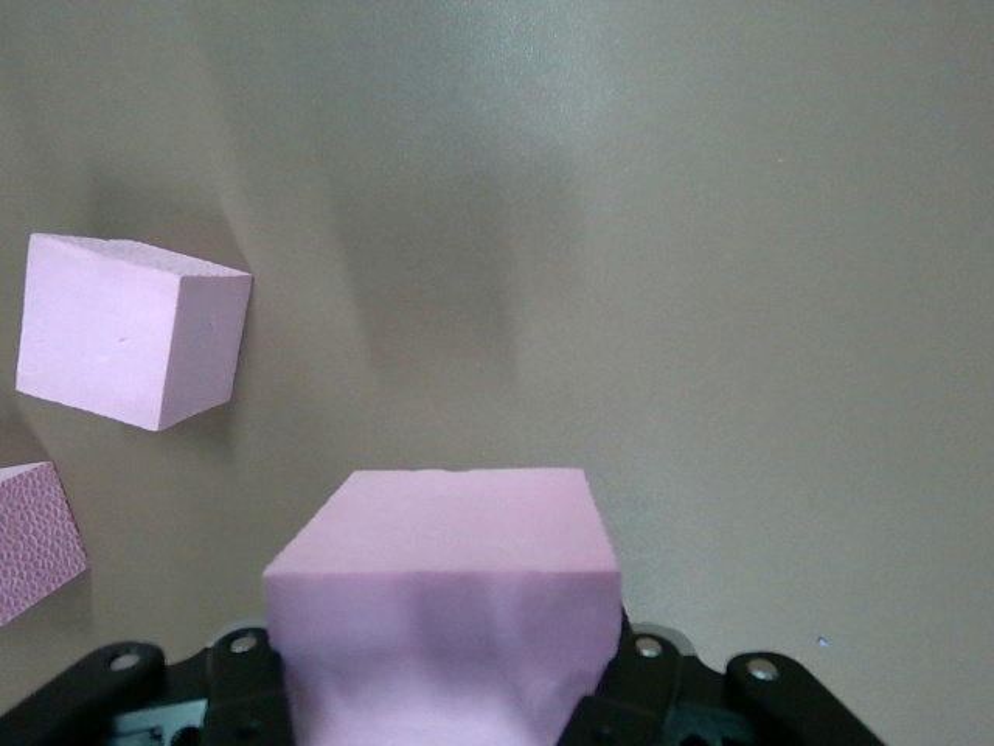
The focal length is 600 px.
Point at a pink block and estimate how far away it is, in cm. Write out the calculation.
Pixel: (443, 605)
Opposite edges: (267, 607), (620, 607)
Apparent size = 620 - 267 = 353 px
Actual size ≈ 6.5 cm
Depth = focal length × actual size / apparent size = 600 × 6.5 / 353 = 11.0 cm
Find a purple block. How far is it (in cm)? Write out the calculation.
Pixel: (42, 555)
Opposite edges: (43, 463), (43, 597)
Apparent size = 597 - 463 = 134 px
Actual size ≈ 6.4 cm
Depth = focal length × actual size / apparent size = 600 × 6.4 / 134 = 28.7 cm
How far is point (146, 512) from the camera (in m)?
0.307
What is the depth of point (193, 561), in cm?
31.1
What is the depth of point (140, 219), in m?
0.280
